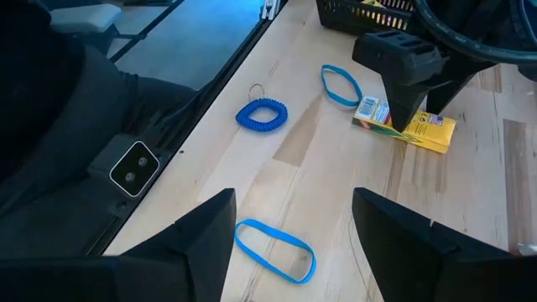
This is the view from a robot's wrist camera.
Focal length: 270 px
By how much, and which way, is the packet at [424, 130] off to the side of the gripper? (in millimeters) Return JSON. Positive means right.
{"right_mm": 138}

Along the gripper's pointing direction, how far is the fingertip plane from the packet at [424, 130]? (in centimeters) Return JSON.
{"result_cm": 16.5}

